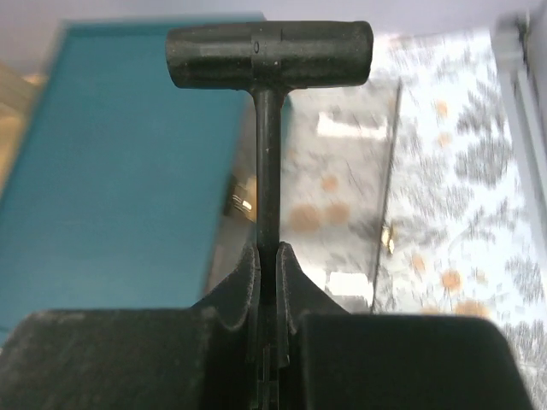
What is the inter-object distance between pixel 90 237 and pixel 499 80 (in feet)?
1.584

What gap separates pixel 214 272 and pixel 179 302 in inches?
1.36

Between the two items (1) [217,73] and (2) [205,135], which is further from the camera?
(2) [205,135]

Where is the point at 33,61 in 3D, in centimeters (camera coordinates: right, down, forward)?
(-37.7, -23.1, 52.1)

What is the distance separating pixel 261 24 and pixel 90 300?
0.247 m

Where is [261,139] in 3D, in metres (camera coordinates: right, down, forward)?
(-0.005, -0.026, 0.127)

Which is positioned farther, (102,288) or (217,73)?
(102,288)

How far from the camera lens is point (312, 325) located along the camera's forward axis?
35 millimetres

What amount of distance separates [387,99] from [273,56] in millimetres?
352

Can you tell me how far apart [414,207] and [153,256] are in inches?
11.27

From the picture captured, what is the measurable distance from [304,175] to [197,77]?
308 millimetres

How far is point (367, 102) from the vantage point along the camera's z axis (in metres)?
0.431

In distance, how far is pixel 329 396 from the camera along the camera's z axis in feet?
0.097

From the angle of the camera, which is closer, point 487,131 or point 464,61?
point 487,131

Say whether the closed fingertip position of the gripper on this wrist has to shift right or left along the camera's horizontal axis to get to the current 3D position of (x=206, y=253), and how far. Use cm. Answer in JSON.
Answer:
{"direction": "left", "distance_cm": 5.0}

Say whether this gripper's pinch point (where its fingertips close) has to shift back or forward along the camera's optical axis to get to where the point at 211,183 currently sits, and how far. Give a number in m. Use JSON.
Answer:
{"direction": "forward", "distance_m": 0.122}

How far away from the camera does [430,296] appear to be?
35.7cm

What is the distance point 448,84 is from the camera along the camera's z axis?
41.4 centimetres

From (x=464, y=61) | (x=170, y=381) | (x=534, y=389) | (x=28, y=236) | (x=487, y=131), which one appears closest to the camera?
(x=170, y=381)

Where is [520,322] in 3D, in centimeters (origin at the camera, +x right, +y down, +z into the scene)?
(24.7, 11.4, 33.3)

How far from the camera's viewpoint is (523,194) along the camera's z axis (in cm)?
36.3

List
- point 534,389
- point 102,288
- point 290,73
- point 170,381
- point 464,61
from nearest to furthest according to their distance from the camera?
point 170,381 < point 290,73 < point 102,288 < point 534,389 < point 464,61

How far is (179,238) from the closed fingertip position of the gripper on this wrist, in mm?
136

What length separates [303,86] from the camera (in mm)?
127

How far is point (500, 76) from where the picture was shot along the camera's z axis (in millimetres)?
406

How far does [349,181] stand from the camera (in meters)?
0.409

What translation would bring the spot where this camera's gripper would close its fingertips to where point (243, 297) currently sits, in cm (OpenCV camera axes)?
(-0.7, 0.4, -6.3)
